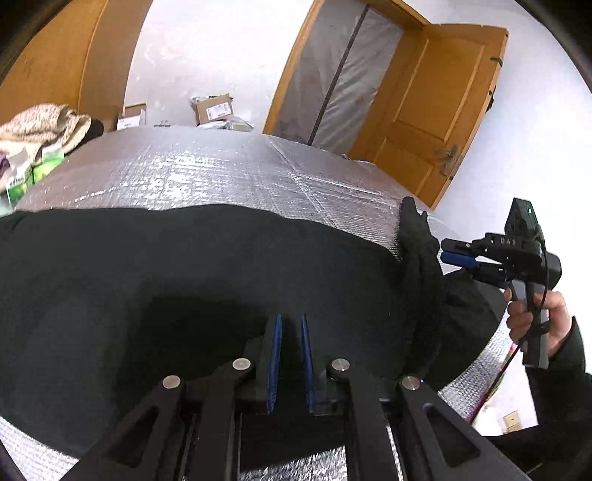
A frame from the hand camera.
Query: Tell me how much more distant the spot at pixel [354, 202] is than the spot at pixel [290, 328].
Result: 26.2 cm
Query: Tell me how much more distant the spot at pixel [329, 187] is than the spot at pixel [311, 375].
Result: 33.5 cm
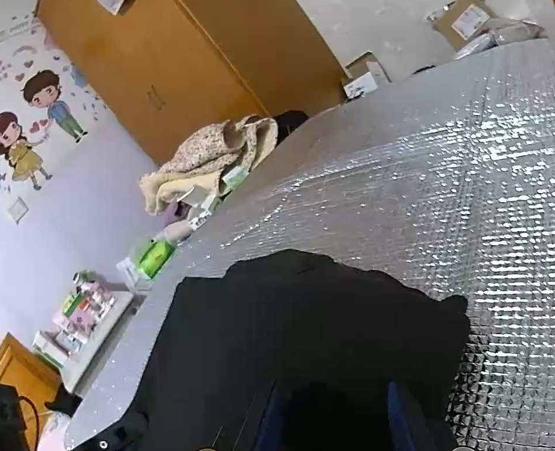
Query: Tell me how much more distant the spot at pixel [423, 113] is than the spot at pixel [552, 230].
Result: 23.3 cm
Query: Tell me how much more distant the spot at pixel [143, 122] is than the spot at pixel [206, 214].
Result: 60.3 cm
